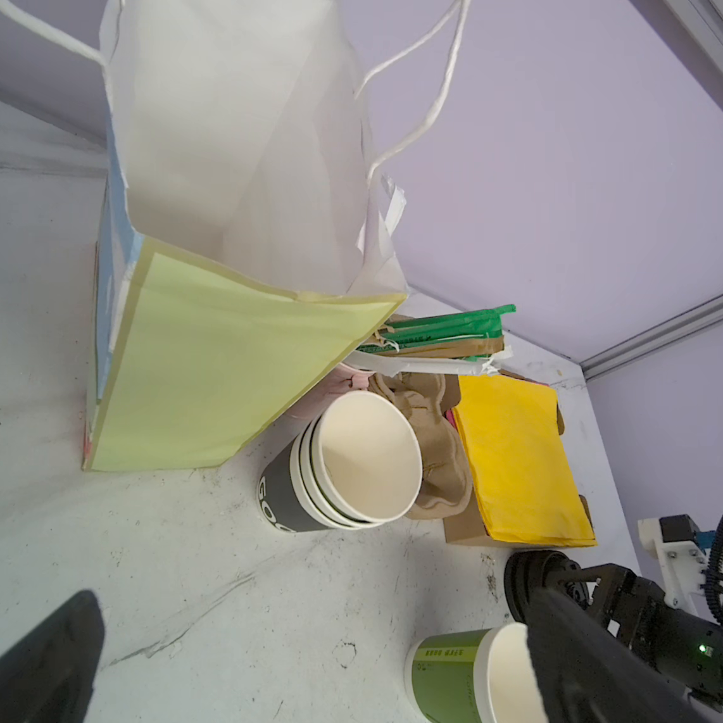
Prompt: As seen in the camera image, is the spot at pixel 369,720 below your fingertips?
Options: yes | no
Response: yes

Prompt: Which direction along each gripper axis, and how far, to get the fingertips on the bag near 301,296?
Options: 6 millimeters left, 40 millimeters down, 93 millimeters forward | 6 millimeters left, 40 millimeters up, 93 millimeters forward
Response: 6 millimeters left, 40 millimeters up, 93 millimeters forward

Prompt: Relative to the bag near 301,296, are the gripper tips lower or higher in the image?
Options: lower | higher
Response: lower

